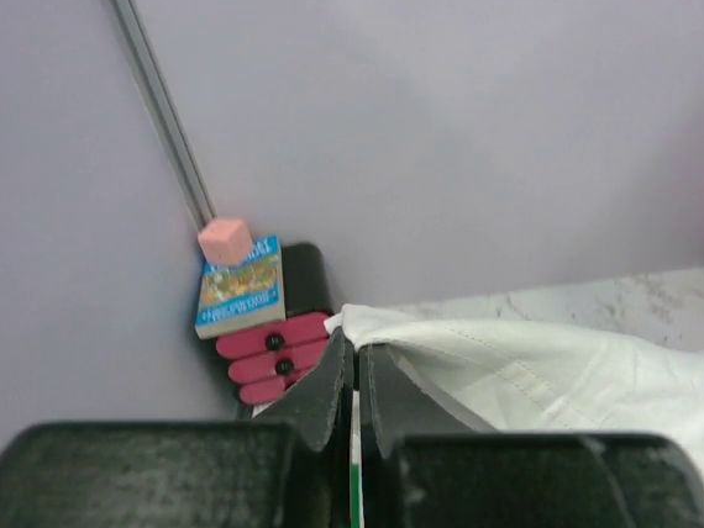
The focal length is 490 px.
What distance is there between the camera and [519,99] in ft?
2.410

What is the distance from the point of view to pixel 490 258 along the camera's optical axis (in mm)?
909

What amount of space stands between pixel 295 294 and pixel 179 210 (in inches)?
8.93

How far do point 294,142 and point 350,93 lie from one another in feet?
0.387

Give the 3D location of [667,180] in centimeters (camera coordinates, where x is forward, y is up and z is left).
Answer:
(81.3, 14.3, -54.1)

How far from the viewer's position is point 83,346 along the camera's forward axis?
0.501 m

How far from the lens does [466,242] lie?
2.914 ft

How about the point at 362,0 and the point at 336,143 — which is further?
the point at 336,143

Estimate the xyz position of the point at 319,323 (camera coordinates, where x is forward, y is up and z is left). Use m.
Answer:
(0.741, -0.092, 0.050)

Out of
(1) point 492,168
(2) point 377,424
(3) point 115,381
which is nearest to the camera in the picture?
(2) point 377,424

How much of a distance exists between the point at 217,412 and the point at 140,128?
45.3cm

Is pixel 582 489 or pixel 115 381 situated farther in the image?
pixel 115 381

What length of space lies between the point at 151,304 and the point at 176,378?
113 mm

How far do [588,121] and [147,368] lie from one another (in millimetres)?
738

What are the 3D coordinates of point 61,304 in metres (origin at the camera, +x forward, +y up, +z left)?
(0.480, -0.040, 0.287)

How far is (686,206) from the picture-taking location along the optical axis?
0.842 m

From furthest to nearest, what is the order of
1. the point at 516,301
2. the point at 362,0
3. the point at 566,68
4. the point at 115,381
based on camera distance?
the point at 516,301 → the point at 566,68 → the point at 362,0 → the point at 115,381

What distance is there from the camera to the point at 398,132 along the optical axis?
76.6cm

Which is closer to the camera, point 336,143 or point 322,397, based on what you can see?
point 322,397

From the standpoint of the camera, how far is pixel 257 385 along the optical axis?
0.794 metres

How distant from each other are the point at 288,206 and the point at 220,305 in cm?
21.7

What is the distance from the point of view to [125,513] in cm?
3.0

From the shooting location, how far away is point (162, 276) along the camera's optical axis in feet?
2.252
